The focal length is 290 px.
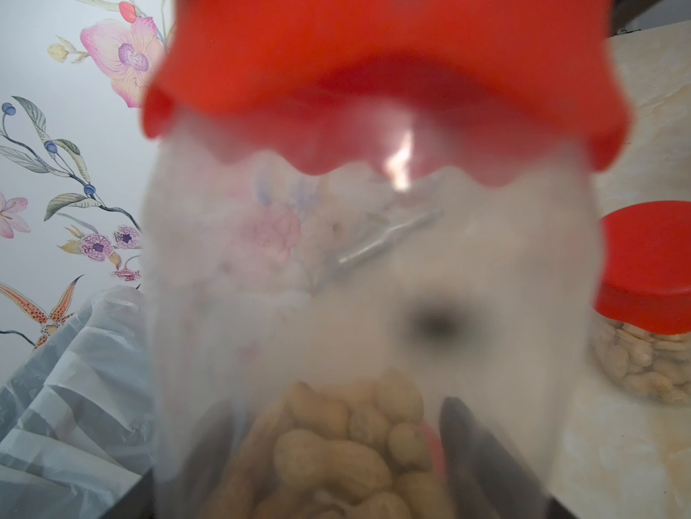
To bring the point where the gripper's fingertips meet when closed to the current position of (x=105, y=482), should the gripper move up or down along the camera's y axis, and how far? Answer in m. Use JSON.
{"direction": "down", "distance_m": 0.080}

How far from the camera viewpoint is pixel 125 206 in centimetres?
40.0

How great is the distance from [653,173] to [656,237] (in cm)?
24.9

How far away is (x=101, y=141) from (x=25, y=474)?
35.9 centimetres

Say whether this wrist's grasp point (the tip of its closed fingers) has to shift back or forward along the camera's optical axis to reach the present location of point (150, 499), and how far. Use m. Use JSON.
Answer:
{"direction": "back", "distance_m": 0.037}

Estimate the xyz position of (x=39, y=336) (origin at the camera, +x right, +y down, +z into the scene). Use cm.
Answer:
(-45.2, 10.6, 42.0)

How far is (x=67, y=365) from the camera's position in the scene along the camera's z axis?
0.174 m

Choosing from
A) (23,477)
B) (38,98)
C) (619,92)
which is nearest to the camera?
(23,477)

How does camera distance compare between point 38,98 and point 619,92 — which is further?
point 619,92

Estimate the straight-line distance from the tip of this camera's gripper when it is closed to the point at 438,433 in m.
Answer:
0.056

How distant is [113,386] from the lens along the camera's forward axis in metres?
0.194

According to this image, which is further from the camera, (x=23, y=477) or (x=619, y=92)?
(x=619, y=92)

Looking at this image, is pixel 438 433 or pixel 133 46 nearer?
pixel 438 433

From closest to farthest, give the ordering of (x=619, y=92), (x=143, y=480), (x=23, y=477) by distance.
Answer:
(x=143, y=480) < (x=23, y=477) < (x=619, y=92)

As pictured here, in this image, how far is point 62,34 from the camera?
318mm

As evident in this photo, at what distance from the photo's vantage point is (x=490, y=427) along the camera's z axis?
189mm

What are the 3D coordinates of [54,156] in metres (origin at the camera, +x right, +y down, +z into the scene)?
(-0.367, -0.121, 0.353)

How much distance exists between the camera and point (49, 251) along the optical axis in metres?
0.385

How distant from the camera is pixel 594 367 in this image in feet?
0.825

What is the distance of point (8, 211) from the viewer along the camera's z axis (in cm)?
35.6

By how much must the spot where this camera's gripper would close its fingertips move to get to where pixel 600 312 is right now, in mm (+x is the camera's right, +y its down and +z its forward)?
(144, -21, 69)

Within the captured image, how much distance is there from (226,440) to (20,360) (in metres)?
0.534

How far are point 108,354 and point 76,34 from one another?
362 mm

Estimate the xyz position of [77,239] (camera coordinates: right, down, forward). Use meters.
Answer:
(-0.373, -0.026, 0.393)

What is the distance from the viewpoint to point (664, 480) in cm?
19.7

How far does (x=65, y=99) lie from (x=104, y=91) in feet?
0.141

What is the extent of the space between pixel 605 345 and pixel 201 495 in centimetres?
30.5
